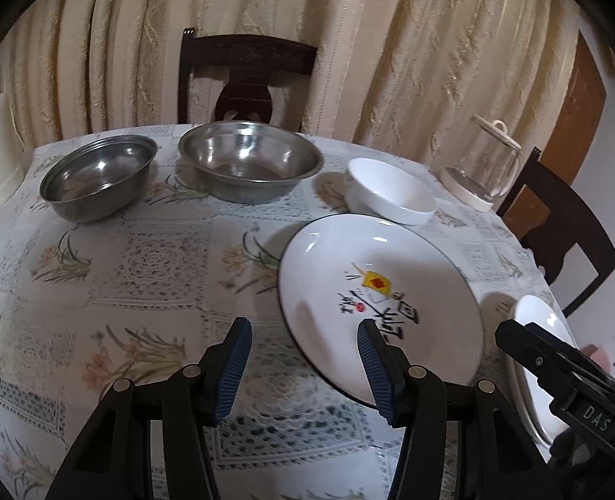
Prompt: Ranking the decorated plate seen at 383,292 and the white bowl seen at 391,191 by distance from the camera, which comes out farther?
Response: the white bowl

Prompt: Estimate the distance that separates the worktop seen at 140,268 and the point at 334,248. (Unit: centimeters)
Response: 16.6 cm

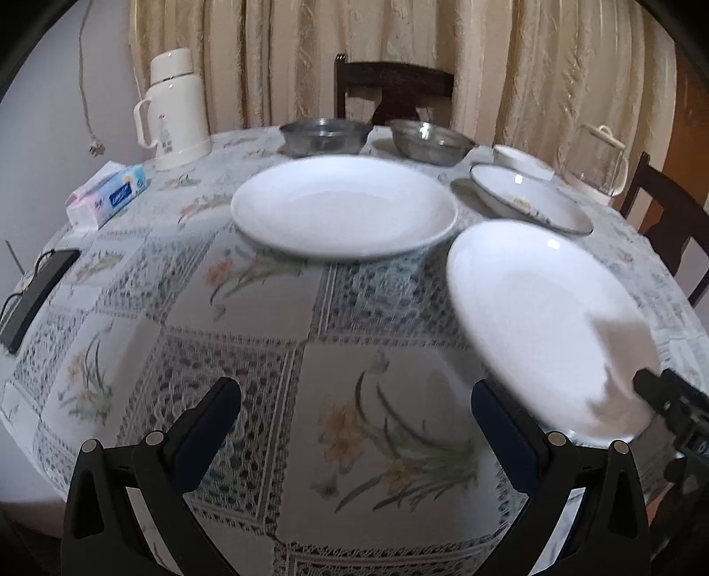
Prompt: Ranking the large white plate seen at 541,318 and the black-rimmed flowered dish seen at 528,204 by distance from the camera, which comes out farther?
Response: the black-rimmed flowered dish

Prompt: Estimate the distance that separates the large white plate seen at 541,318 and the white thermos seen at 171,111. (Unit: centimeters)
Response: 59.6 cm

